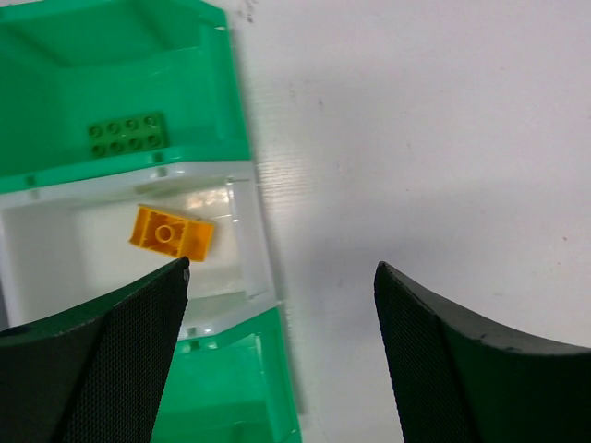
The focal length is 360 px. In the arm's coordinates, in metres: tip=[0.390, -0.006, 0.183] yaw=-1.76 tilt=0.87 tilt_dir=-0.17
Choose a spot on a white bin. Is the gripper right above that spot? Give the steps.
White bin: at (46, 258)
Where the gripper would land: (291, 241)
Gap right in the picture ≈ -0.189 m
Gap up in the picture ≈ -0.014 m
Picture right, in the arm's axes = (cos(yaw), sin(yaw)) = (cos(-1.76), sin(-1.76)) = (-0.188, -0.982)
Picture up, in the arm's axes = (-sin(yaw), cos(yaw)) = (0.982, -0.188)
Move = gap right * picture right + gap up * picture up = -0.189 * (-0.188, -0.982) + (-0.014) * (0.982, -0.188) = (0.022, 0.188) m
Goal = tip + move = (0.390, -0.006) + (0.022, 0.188) = (0.412, 0.182) m
Length of the move = sqrt(0.022^2 + 0.188^2) = 0.189 m
Lined up (within 0.02 m)? 0.189 >= 0.02, so no
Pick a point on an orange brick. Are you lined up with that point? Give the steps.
Orange brick: at (171, 233)
Where the gripper would land: (291, 241)
Gap right in the picture ≈ -0.092 m
Gap up in the picture ≈ 0.008 m
Picture right, in the arm's axes = (cos(yaw), sin(yaw)) = (cos(-1.76), sin(-1.76)) = (-0.188, -0.982)
Picture up, in the arm's axes = (-sin(yaw), cos(yaw)) = (0.982, -0.188)
Move = gap right * picture right + gap up * picture up = -0.092 * (-0.188, -0.982) + 0.008 * (0.982, -0.188) = (0.025, 0.089) m
Goal = tip + move = (0.390, -0.006) + (0.025, 0.089) = (0.415, 0.083) m
Length of the move = sqrt(0.025^2 + 0.089^2) = 0.092 m
Lined up (within 0.02 m)? 0.092 >= 0.02, so no
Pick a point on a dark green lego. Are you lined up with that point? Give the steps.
Dark green lego: at (127, 136)
Where the gripper would land: (291, 241)
Gap right in the picture ≈ -0.140 m
Gap up in the picture ≈ 0.088 m
Picture right, in the arm's axes = (cos(yaw), sin(yaw)) = (cos(-1.76), sin(-1.76)) = (-0.188, -0.982)
Picture up, in the arm's axes = (-sin(yaw), cos(yaw)) = (0.982, -0.188)
Move = gap right * picture right + gap up * picture up = -0.140 * (-0.188, -0.982) + 0.088 * (0.982, -0.188) = (0.113, 0.121) m
Goal = tip + move = (0.390, -0.006) + (0.113, 0.121) = (0.503, 0.115) m
Length of the move = sqrt(0.113^2 + 0.121^2) = 0.166 m
Lined up (within 0.02 m)? 0.166 >= 0.02, so no
